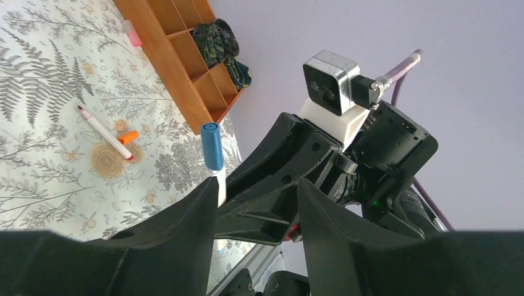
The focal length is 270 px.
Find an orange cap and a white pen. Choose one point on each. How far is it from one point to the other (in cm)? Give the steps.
Orange cap: at (126, 138), depth ≈ 34.7 cm
White pen: at (110, 138), depth ≈ 32.8 cm
Gap across the image ≈ 1.1 cm
Depth gap = 34.7 - 32.8 = 1.9 cm
Straight-line distance = √(gap across the image² + depth gap²) = √(1.1² + 1.9²) = 2.2 cm
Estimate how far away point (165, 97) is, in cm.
46.0
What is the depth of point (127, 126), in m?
0.368
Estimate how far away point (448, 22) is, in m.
0.566
